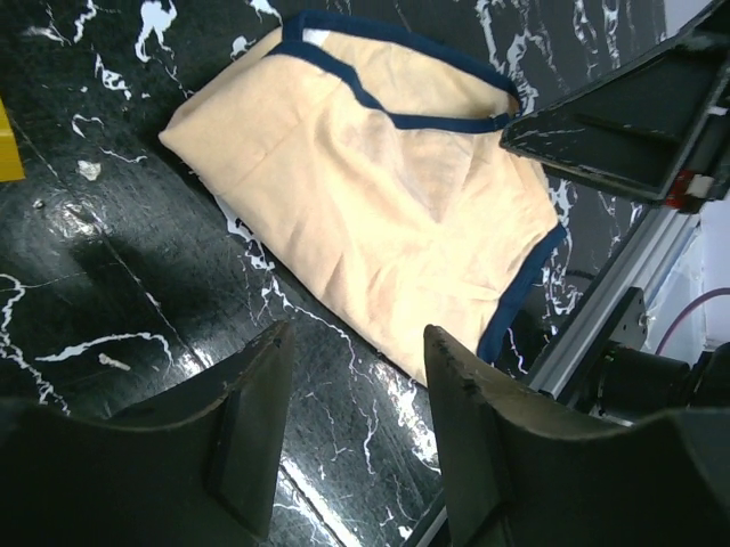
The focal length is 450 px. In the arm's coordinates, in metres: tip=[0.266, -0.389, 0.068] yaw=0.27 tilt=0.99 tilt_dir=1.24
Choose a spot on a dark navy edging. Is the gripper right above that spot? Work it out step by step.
Dark navy edging: pixel (513, 299)
Where the gripper would land: (278, 311)
Gap right in the picture: about 0.158 m
Gap up in the picture: about -0.006 m (as if seen from straight overhead; perspective puts the point's pixel above the landing spot)
Picture right, in the arm's axes = (cos(yaw), sin(yaw)) = (cos(0.27), sin(0.27)) = (0.964, 0.267)
Picture up, in the arm's axes = (-sin(yaw), cos(yaw)) = (-0.267, 0.964)
Move = gap right * picture right + gap up * picture up = 0.158 * (0.964, 0.267) + (-0.006) * (-0.267, 0.964) = (0.154, 0.036) m
Target = tip + move = (0.266, -0.389) + (0.154, 0.036) = (0.420, -0.353) m
Distance to move = sqrt(0.154^2 + 0.036^2) = 0.158 m
Lined up (within 0.02 m)? 0.158 >= 0.02, so no
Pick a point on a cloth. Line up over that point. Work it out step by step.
Cloth: pixel (346, 137)
Where the gripper would land: (278, 311)
Gap right in the picture: about 0.010 m
Gap up in the picture: about 0.069 m
Picture right, in the arm's axes = (cos(yaw), sin(yaw)) = (cos(0.27), sin(0.27)) = (0.964, 0.267)
Picture up, in the arm's axes = (-sin(yaw), cos(yaw)) = (-0.267, 0.964)
Move = gap right * picture right + gap up * picture up = 0.010 * (0.964, 0.267) + 0.069 * (-0.267, 0.964) = (-0.009, 0.069) m
Target = tip + move = (0.266, -0.389) + (-0.009, 0.069) = (0.257, -0.320) m
Distance to move = sqrt((-0.009)^2 + 0.069^2) = 0.070 m
Already lined up (within 0.02 m)? 0.070 >= 0.02, so no
